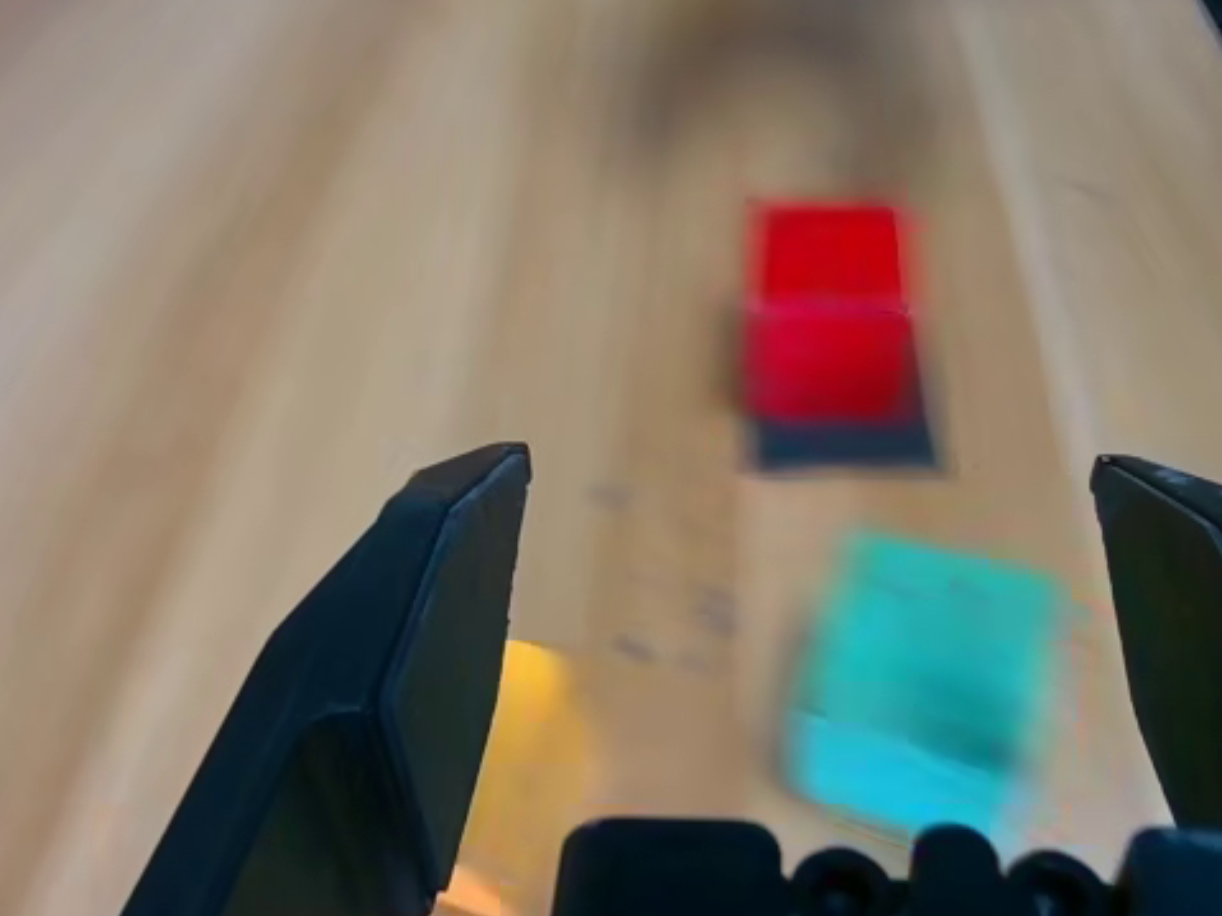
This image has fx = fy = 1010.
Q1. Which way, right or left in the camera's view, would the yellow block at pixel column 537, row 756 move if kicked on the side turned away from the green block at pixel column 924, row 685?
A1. Right

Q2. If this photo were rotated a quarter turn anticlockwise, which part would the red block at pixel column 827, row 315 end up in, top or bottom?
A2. Top

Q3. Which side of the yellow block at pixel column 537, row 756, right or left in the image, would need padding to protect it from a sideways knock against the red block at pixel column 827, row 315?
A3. Right

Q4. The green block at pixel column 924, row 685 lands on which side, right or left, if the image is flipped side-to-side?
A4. Left

